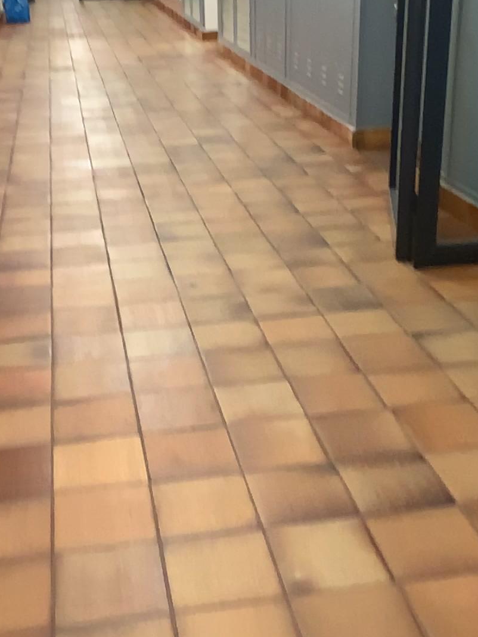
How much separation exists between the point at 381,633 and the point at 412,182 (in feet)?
7.17

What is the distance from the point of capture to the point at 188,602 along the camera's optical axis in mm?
2095

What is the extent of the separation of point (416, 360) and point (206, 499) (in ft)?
3.48

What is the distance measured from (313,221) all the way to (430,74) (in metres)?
1.17

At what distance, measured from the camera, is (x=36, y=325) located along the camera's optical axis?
3509 millimetres

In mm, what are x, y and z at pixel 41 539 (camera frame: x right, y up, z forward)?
(-475, -530, 2301)

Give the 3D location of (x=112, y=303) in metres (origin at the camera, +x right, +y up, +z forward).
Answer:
(-0.49, 0.06, 3.71)

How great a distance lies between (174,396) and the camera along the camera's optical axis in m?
2.98

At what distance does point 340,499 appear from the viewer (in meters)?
2.45

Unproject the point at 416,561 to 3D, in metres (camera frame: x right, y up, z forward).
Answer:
(0.40, -0.55, 2.21)

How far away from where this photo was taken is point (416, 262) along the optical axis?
3.91 meters

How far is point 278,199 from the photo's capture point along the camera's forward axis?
4.94 meters

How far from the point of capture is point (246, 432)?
9.08 ft

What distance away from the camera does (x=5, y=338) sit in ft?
11.1

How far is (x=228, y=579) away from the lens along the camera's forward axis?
7.10 ft
